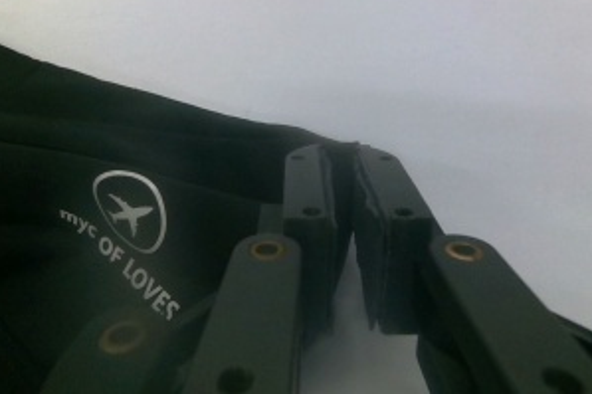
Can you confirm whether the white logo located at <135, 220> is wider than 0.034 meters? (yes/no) no
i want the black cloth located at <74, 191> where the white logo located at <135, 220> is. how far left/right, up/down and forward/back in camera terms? right: 0.021 meters, down: 0.007 meters, back: 0.010 meters
